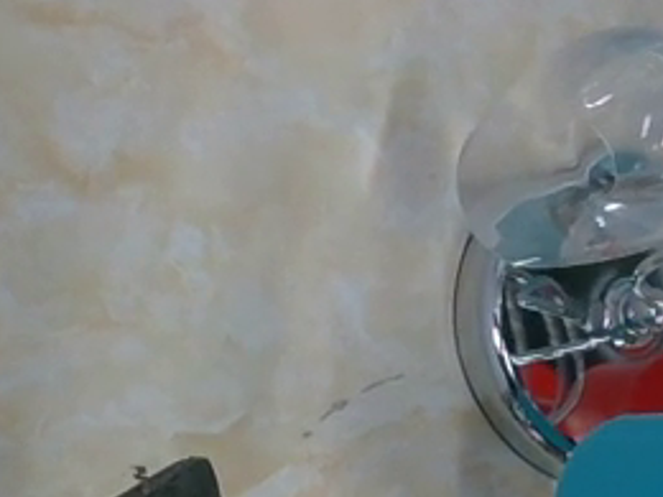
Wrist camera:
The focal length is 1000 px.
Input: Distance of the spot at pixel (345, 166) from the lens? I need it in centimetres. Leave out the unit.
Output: 41
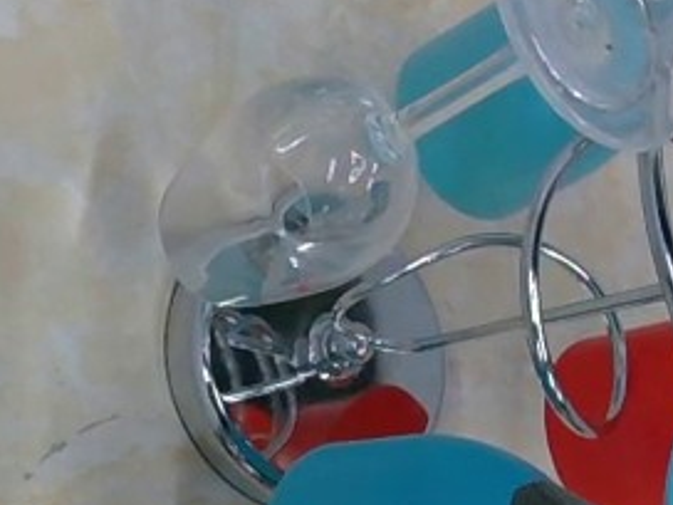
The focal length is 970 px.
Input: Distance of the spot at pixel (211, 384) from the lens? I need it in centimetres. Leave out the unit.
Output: 40
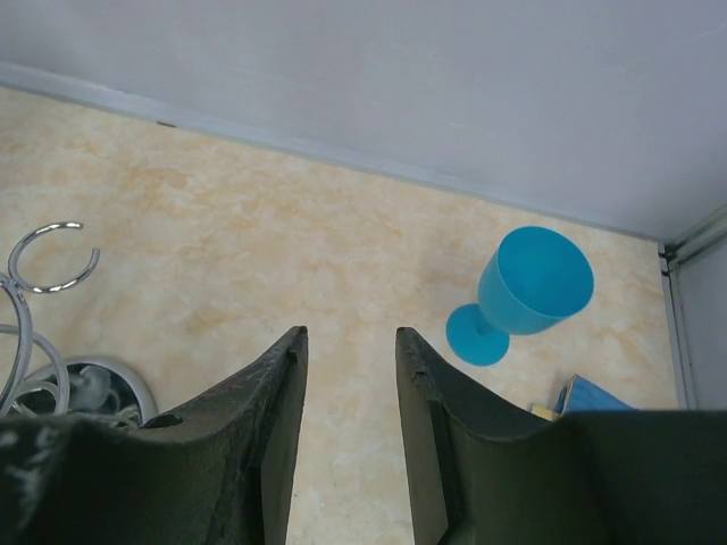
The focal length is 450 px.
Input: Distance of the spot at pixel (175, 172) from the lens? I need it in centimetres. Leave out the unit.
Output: 56
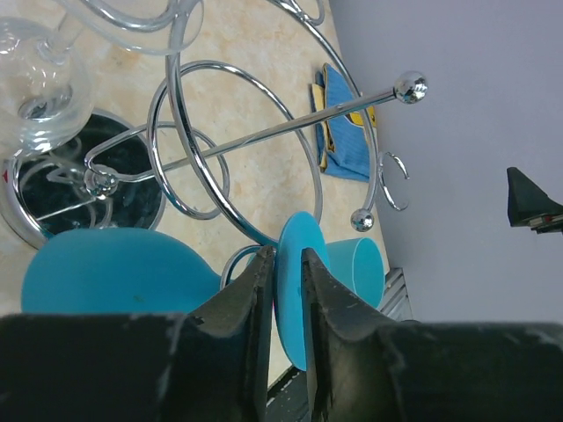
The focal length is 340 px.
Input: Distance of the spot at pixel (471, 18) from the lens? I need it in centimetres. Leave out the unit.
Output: 68
